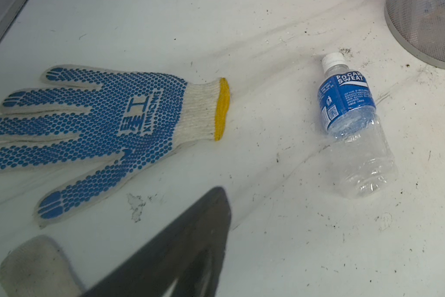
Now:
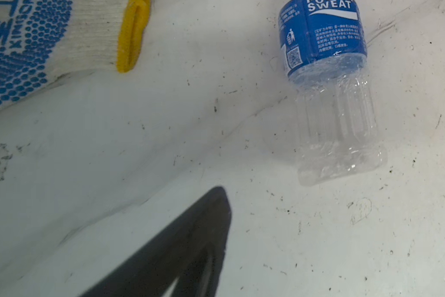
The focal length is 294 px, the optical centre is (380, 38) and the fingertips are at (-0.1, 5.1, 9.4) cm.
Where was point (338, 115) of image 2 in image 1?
[361, 154]
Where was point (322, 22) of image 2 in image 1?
[347, 89]
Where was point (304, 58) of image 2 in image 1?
[340, 111]
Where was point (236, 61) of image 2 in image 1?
[288, 127]
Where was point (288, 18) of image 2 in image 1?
[326, 90]
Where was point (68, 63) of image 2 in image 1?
[184, 136]
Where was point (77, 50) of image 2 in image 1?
[189, 128]
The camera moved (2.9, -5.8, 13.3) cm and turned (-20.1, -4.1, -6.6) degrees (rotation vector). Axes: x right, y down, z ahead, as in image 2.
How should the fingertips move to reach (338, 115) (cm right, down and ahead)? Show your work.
Same point in image 1: (361, 154)
Lens distortion: small
Corrected for the turn = (361, 154) rotated by (20.1, 4.1, 6.6) degrees = (376, 44)
Shift in y = 44 - 115 = -71 px
Pixels from centre = 44 - 38 = 6 px
Depth = (focal length * move down - pixels from centre * move ahead) / shift = (294 * (-5.8) - 6 * 13.3) / (-71) = (-1705.2 - 79.8) / (-71) = -1785 / (-71) = 25.1 cm
Right of the camera: about -3.6 cm
Down from the camera: about 6.2 cm
From the fingertips = (right, down, depth) - fingertips = (-3.6, 6.2, 25.1) - (-0.1, 5.1, 9.4) = (-3.5, 1.1, 15.7) cm
Between the fingers? no
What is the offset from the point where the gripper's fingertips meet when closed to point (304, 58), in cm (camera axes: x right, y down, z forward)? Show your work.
Same point in image 1: (340, 111)
Lens distortion: small
Corrected for the turn = (340, 111) rotated by (20.1, 4.1, 6.6) degrees = (360, 3)
Shift in x = 360 - 304 = 56 px
Pixels from centre = 360 - 380 = -20 px
Depth = (focal length * move right - pixels from centre * move ahead) / shift = (294 * 2.9 - (-20) * 13.3) / 56 = (852.6 - (-266)) / 56 = 1118.6 / 56 = 20.0 cm
Right of the camera = (x - centre x) * depth / focal length = (304 - 380) * 20.0 / 294 = -5.2 cm
Down from the camera = (y - centre y) * depth / focal length = (58 - 38) * 20.0 / 294 = 1.4 cm
From the fingertips = (right, down, depth) - fingertips = (-5.2, 1.4, 20.0) - (-0.1, 5.1, 9.4) = (-5.1, -3.7, 10.6) cm
Between the fingers? no
